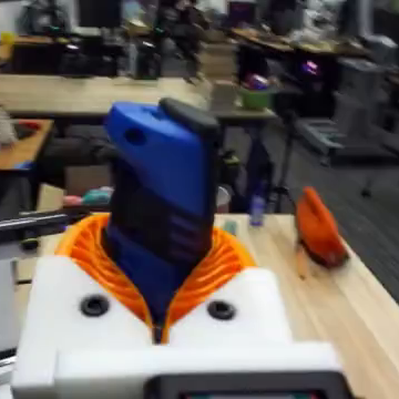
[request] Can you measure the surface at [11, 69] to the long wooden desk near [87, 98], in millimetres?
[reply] About 1648 mm.
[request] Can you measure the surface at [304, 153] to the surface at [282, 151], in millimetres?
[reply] About 187 mm.
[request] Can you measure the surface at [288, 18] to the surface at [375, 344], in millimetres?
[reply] About 4477 mm.
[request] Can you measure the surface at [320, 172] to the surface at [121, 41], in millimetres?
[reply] About 2724 mm.
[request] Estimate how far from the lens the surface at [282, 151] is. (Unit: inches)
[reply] About 146.5 in.
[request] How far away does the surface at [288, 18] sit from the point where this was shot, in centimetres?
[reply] About 455.2 cm.
